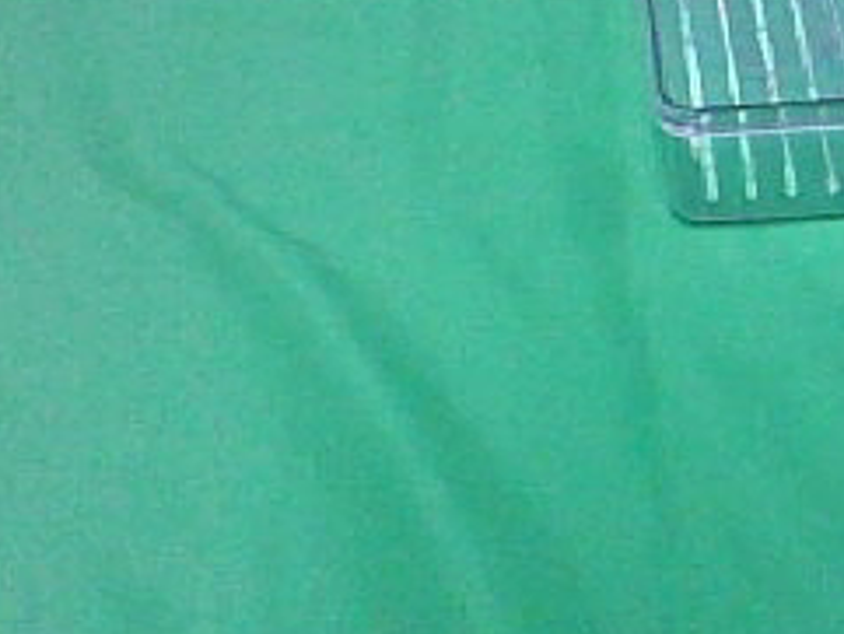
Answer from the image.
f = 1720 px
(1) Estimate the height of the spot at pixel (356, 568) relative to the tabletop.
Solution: roughly 0.0 centimeters
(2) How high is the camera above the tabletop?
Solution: roughly 35.9 centimeters
